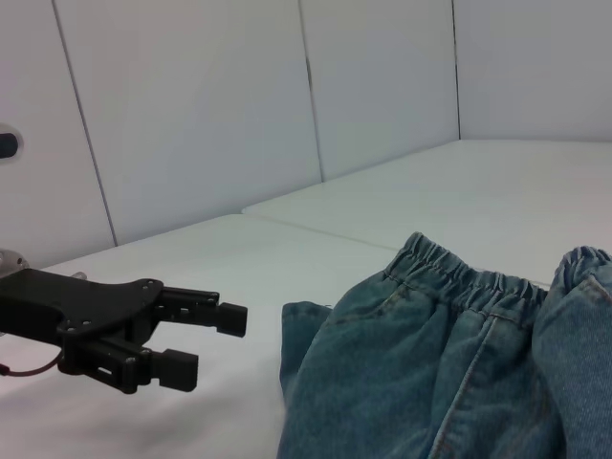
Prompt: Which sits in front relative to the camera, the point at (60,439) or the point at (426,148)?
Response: the point at (60,439)

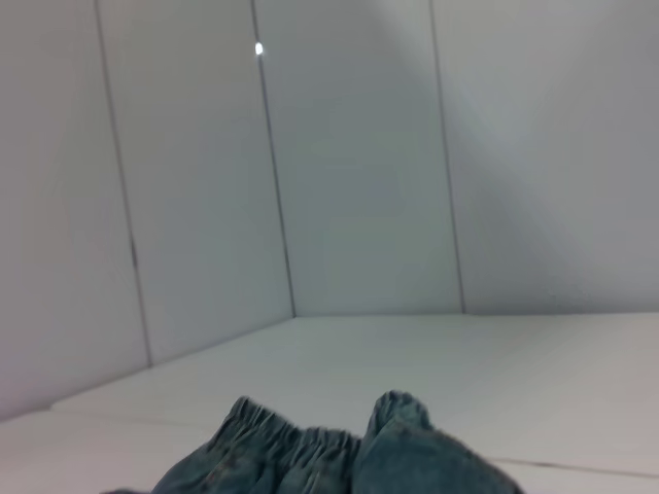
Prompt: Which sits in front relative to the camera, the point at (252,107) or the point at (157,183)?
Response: the point at (157,183)

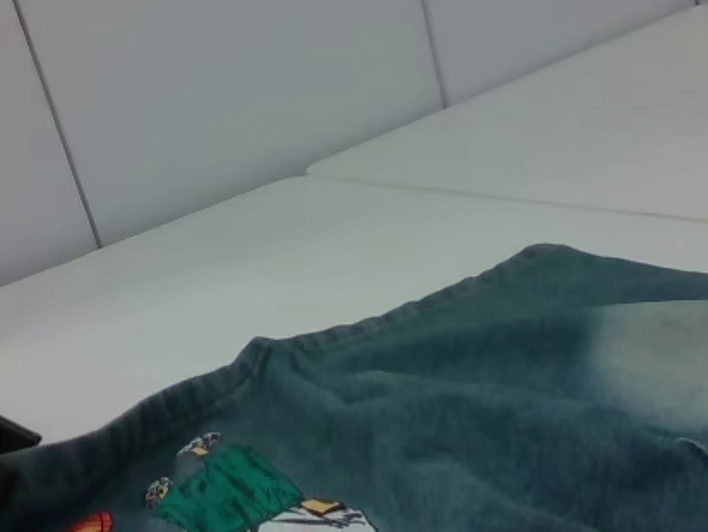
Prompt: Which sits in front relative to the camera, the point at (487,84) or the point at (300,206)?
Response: the point at (300,206)

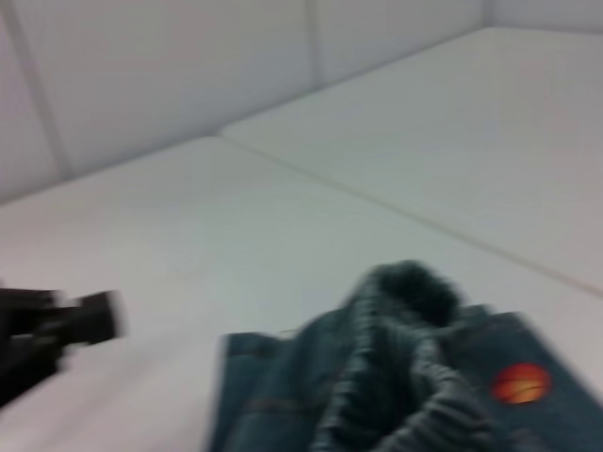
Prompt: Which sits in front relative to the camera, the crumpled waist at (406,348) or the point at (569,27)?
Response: the crumpled waist at (406,348)

